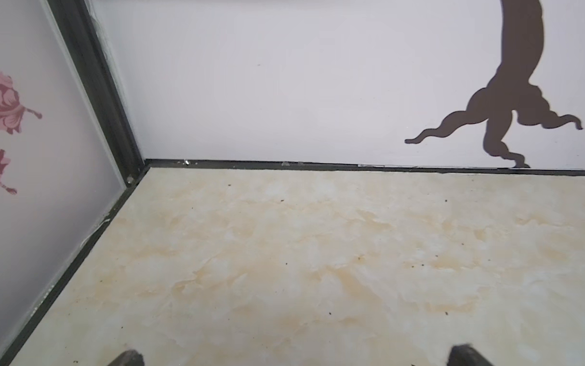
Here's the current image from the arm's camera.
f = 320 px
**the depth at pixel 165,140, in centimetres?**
~55.3 centimetres

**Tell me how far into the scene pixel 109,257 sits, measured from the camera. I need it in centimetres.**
~39.0 centimetres

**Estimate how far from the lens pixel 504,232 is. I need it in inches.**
~15.7 inches

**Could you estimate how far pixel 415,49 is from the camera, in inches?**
~17.6 inches

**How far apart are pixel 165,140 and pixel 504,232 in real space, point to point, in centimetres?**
~51.9 centimetres

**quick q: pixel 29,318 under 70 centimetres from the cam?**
yes

